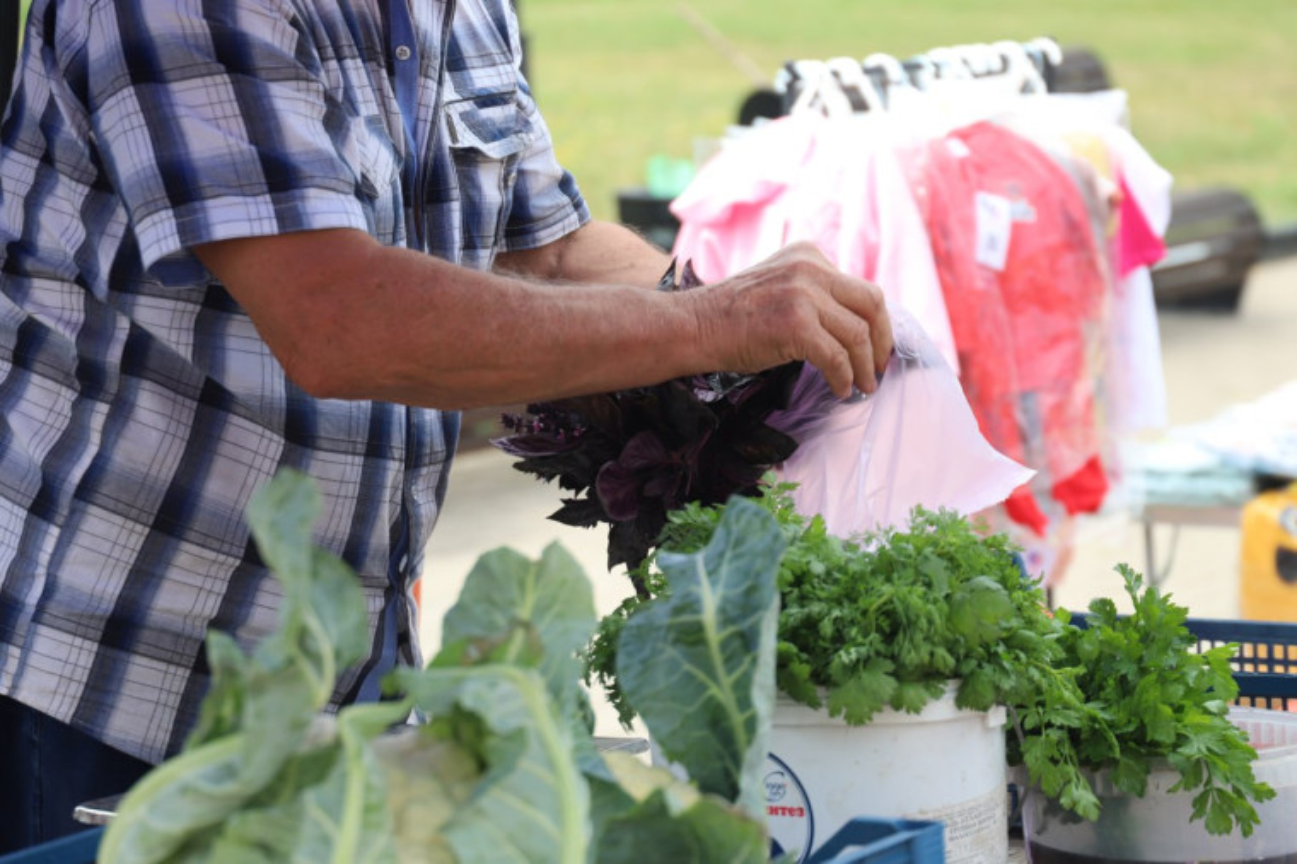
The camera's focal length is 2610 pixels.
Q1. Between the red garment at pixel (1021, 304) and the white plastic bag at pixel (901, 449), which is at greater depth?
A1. The red garment.

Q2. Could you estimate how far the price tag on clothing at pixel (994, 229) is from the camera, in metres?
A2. About 3.443 m.

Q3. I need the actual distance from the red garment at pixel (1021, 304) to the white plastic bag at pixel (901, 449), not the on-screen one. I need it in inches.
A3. About 59.7 in.

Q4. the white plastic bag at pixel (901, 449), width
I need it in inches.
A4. About 6.3 in.

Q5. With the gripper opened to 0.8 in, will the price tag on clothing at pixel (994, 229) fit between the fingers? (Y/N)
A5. N.

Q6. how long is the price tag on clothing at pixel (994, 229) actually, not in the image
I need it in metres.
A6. About 0.102 m.

